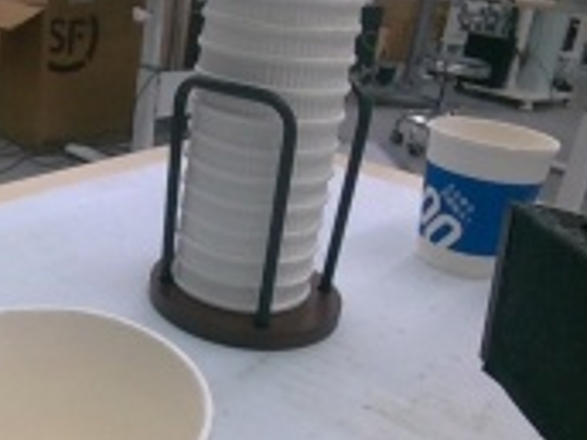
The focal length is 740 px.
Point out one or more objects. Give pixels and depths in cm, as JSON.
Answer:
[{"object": "cardboard box", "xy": [66, 49], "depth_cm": 255.2}]

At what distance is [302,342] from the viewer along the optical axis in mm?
387

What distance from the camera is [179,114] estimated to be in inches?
14.74

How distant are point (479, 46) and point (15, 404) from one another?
4485mm

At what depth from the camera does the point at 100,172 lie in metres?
0.595

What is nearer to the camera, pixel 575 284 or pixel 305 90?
pixel 575 284

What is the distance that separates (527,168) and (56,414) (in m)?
0.363

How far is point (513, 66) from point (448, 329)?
427.5cm

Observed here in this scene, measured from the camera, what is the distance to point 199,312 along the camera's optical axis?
382 millimetres

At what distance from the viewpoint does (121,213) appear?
1.714 ft

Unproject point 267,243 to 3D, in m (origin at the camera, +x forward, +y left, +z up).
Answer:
(0.364, 0.014, -0.012)

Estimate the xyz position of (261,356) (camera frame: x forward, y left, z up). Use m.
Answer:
(0.374, 0.017, -0.069)

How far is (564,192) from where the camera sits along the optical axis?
9.325 ft

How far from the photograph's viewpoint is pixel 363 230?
0.571m

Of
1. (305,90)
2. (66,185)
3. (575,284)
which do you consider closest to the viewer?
(575,284)

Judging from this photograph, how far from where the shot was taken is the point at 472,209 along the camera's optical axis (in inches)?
19.60

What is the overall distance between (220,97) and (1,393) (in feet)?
0.667

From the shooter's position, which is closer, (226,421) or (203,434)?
(203,434)
